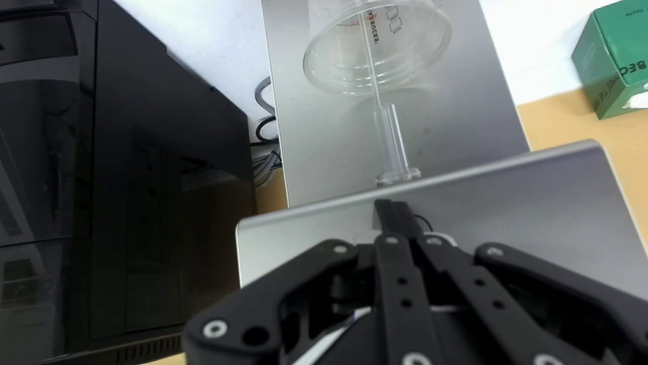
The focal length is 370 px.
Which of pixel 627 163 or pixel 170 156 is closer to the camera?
pixel 170 156

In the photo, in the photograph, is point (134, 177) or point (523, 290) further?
point (134, 177)

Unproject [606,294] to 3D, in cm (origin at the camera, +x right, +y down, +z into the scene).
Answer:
(7.6, 3.0, 10.0)

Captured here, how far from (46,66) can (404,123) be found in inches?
11.66

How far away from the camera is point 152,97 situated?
0.381m

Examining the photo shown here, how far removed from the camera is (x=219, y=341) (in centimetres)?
8.2

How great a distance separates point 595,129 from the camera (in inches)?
22.43

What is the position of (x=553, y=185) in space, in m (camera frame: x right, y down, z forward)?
(0.100, 0.000, 0.164)

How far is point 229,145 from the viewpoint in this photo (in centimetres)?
52.8

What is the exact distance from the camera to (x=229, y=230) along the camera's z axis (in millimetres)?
479

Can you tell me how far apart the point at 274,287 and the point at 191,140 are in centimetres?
37.1

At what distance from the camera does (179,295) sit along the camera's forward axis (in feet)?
1.165

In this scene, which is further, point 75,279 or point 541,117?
point 541,117

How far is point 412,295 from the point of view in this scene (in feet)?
0.301

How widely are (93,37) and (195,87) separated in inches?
5.88

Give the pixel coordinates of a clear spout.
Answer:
[392, 141]

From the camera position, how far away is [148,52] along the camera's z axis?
0.390m

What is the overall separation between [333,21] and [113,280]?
245 millimetres
